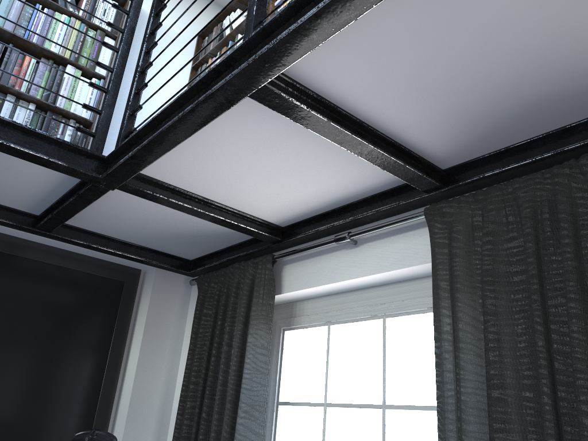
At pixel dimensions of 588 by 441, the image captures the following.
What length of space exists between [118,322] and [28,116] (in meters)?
1.20

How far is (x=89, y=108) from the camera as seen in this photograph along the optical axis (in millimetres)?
1973

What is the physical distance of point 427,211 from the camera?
1762 mm

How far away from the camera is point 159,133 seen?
5.13 feet

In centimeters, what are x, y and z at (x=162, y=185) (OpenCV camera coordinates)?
(-53, -6, 207)

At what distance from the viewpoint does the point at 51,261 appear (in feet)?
8.89

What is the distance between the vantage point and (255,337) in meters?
2.26

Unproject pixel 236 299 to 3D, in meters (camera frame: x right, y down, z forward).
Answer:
(-0.28, 0.49, 2.49)

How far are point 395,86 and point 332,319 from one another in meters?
1.21

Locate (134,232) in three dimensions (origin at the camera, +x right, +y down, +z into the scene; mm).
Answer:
(-837, 168, 2662)

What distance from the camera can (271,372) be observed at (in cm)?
246

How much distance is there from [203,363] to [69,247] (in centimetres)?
97

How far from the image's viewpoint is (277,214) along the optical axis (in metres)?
2.28

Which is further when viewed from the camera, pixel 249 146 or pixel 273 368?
pixel 273 368

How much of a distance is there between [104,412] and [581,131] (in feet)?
8.40

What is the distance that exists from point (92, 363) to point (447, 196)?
80.7 inches

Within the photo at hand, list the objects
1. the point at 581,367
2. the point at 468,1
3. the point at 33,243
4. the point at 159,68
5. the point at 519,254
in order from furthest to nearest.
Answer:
the point at 159,68, the point at 33,243, the point at 519,254, the point at 581,367, the point at 468,1

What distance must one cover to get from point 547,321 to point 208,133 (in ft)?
3.77

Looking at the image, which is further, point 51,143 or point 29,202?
point 29,202

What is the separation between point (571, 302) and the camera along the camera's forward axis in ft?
4.20

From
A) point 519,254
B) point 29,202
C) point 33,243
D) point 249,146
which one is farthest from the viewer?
point 33,243

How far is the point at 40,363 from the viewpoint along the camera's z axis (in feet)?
8.37

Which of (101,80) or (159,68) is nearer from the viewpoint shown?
(101,80)
